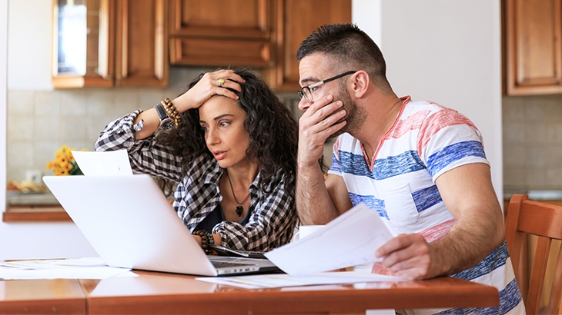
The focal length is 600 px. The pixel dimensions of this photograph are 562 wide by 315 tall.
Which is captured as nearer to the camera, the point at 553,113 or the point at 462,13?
the point at 462,13

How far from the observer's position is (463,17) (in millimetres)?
2162

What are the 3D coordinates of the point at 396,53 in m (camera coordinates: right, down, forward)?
(0.41, -0.37, 2.11)

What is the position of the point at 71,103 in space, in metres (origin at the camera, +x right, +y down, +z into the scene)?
(-1.45, -0.38, 4.14)

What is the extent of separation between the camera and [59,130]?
413 cm

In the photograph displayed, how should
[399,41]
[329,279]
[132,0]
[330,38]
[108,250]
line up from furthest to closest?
1. [132,0]
2. [399,41]
3. [330,38]
4. [108,250]
5. [329,279]

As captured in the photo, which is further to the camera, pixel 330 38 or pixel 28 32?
pixel 28 32

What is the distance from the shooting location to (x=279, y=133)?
1.82m

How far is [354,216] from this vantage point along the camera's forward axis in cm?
78

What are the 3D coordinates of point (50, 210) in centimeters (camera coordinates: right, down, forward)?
(-95, 22, 247)

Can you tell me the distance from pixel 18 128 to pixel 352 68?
3281 millimetres

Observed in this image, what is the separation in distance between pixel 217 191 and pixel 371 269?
716mm

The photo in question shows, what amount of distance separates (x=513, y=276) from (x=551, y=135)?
3.11 m

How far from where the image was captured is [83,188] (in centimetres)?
102

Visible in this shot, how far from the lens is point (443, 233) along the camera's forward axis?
127cm

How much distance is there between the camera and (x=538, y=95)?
4.07m

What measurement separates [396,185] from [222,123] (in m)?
0.60

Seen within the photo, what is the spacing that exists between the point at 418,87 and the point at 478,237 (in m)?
1.24

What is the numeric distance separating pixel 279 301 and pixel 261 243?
759mm

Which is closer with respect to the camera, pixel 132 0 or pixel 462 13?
pixel 462 13

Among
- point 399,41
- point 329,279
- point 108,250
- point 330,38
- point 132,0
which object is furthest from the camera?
point 132,0

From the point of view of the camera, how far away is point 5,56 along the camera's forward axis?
2.36 meters

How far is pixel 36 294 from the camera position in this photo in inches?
32.2
